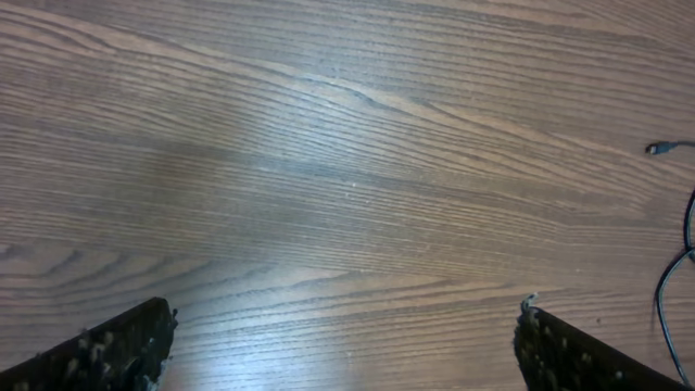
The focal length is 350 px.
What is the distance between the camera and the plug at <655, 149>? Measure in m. It's 0.399 m away.
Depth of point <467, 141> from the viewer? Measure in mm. Looks like 334 mm.
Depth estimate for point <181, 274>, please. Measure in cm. Looks like 28.3 cm.
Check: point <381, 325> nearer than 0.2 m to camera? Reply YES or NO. NO
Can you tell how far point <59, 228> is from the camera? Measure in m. That's 0.255 m.
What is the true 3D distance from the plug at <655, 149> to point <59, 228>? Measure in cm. Around 58.5 cm, point to point.
